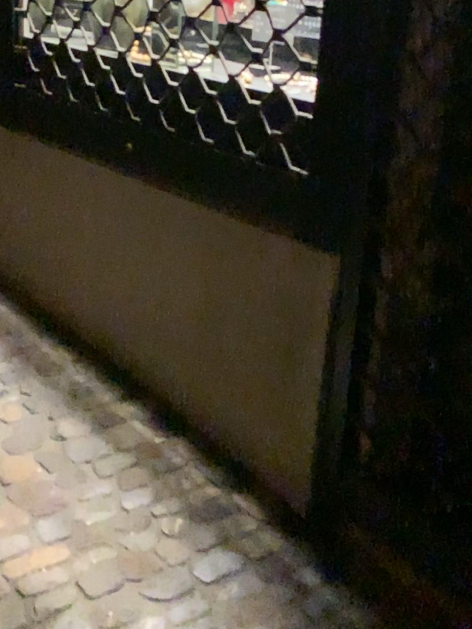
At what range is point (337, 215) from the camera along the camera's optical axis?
6.63 ft

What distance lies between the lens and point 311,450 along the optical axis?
2.21m

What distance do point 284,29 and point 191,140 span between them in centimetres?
45

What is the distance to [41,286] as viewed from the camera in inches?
124

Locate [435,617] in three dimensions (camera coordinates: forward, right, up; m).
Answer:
(1.98, 0.41, -0.63)

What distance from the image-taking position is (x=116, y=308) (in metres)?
2.78

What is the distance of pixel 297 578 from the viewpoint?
6.74 ft

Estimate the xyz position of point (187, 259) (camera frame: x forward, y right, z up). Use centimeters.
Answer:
(247, -13, 15)

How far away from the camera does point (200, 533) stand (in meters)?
2.16

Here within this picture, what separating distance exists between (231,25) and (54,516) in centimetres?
122

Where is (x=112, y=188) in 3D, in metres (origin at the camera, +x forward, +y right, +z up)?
(2.71, -0.36, 0.37)

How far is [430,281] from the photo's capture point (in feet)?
6.81

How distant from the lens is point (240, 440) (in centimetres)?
241

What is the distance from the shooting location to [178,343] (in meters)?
2.55
